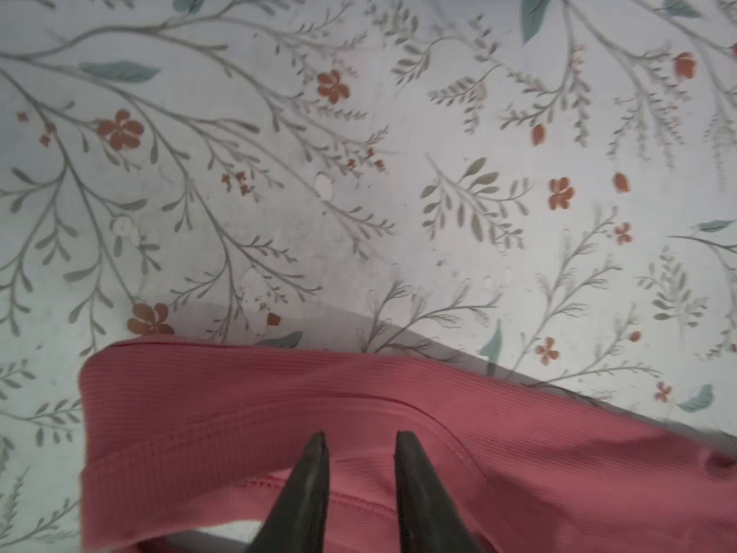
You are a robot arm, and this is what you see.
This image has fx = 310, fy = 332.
Say which is more distant from the camera: the surface at [525, 53] or the surface at [149, 182].
The surface at [525, 53].
Is it the case that the surface at [733, 203] lies farther from the camera than the surface at [263, 216]?
Yes.
What's the z-distance of the surface at [440, 460] from the camera (cm)? A rough figure will do.
15 cm.
